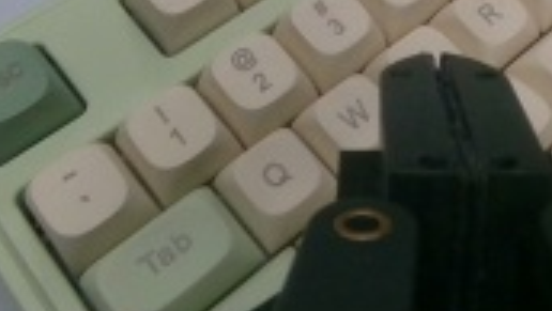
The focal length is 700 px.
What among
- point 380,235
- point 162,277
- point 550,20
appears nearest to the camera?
point 380,235

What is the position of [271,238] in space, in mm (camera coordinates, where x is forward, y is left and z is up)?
(127, 0, -14)

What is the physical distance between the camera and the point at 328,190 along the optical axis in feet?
0.42

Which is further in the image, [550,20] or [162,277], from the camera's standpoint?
[550,20]

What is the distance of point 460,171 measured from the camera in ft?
0.23

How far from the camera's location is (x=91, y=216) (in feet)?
0.41

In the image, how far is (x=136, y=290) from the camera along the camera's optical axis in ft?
0.40

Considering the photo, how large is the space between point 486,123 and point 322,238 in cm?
2.5

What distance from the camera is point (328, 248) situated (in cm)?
6.6

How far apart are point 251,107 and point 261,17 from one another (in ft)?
0.08

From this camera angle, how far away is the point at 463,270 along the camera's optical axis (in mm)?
74

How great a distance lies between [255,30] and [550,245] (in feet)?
0.31

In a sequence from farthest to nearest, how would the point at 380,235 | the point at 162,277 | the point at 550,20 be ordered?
the point at 550,20 → the point at 162,277 → the point at 380,235

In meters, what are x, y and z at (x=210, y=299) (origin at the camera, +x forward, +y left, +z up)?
(0.124, 0.011, -0.024)

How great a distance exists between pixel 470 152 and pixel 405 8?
0.07 m

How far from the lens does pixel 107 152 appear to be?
132 mm

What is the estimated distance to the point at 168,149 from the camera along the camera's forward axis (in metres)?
0.13

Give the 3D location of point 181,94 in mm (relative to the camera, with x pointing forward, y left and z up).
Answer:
(133, 17, 12)

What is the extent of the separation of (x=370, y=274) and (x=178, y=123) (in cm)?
7.5

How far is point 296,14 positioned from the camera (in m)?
0.14

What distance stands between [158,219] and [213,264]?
0.01 meters
